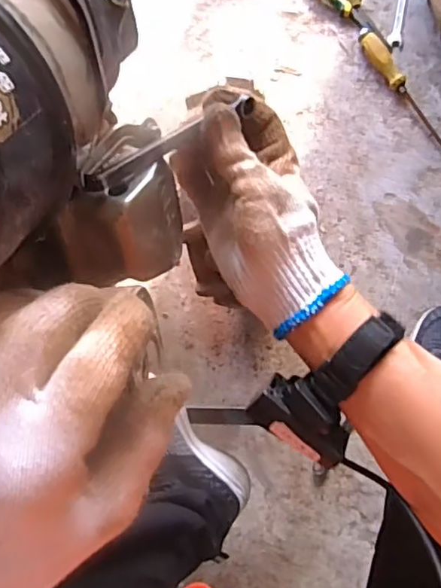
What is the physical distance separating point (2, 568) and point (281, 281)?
0.220 m

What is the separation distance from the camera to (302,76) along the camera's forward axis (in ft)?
3.395

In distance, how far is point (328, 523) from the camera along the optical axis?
94.7cm

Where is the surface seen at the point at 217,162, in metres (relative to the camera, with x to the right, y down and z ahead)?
(0.000, -0.090, 0.382)

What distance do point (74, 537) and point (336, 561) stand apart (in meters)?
0.796

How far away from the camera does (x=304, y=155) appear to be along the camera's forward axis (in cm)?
102.1

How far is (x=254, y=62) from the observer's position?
1.053 m

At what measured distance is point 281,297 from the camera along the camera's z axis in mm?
383

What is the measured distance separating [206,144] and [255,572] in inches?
31.48

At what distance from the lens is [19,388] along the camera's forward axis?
24.1 cm

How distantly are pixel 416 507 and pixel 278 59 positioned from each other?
902 mm

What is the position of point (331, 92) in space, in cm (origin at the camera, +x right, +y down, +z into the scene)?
(21.5, -38.3, 103.2)

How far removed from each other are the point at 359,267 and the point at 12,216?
82.4 cm

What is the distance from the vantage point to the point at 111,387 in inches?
9.66

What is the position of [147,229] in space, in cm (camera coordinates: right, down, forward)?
(-4.4, -4.3, 37.0)

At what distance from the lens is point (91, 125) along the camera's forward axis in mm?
275

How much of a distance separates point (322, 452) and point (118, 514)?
0.165 meters

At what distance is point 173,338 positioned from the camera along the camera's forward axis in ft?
3.346
